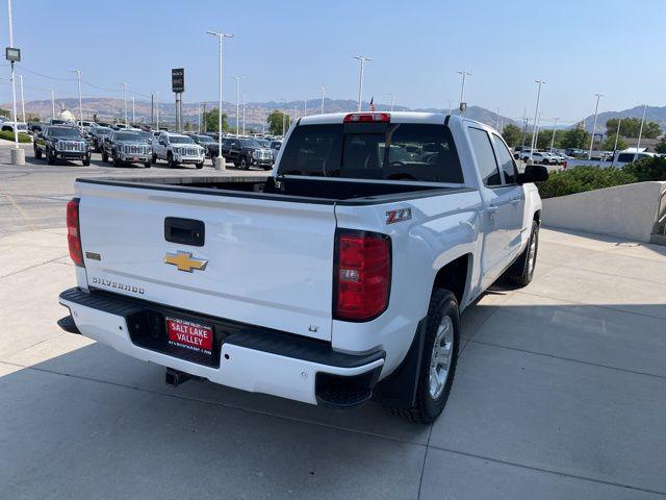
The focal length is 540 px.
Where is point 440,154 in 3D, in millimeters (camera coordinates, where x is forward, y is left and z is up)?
(4367, -867, 766)

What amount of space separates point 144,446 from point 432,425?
183 cm

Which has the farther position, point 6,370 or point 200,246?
point 6,370

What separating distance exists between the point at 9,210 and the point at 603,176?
14.4 metres

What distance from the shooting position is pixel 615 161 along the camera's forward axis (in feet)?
97.5

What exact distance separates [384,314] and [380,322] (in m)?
0.05

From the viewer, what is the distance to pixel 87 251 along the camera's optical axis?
11.1 ft

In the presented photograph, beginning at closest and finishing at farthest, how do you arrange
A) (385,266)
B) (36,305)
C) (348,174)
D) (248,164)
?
(385,266), (348,174), (36,305), (248,164)

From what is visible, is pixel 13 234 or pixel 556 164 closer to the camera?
pixel 13 234

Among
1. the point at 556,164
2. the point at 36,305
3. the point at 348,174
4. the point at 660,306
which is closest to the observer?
the point at 348,174

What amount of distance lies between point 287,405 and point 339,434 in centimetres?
50

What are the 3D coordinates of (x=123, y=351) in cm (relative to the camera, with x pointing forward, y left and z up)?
(321, 124, -60)

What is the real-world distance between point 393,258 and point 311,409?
1.64 m

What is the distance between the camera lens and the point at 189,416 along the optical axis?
3639 mm

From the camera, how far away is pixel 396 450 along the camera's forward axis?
131 inches

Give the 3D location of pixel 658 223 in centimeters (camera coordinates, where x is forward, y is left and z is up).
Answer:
(1191, -714, 58)

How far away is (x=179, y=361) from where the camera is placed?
2.96 meters

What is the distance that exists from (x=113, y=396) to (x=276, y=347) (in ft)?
6.08

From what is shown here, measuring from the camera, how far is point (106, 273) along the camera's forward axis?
10.8 ft

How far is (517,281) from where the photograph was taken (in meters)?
7.19

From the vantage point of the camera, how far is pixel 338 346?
8.52 ft

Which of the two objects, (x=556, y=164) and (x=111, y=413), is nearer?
(x=111, y=413)

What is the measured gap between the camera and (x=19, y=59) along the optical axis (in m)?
24.5
